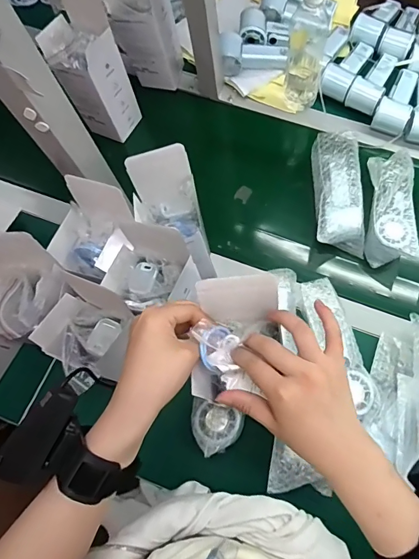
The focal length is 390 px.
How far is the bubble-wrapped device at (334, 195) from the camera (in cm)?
65.9
